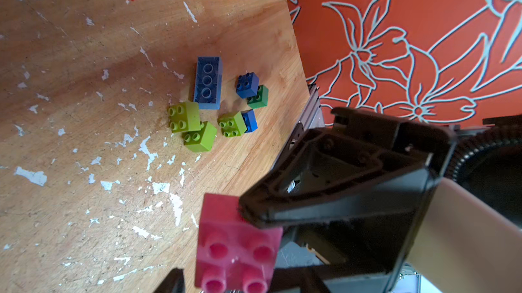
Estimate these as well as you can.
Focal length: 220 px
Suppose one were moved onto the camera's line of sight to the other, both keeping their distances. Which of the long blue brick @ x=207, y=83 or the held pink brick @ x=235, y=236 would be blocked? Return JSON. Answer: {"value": "the long blue brick"}
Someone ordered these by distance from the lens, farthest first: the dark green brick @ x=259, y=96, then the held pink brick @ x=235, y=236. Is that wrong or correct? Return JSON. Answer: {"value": "correct"}
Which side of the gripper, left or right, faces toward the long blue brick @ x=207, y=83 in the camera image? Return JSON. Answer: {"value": "left"}
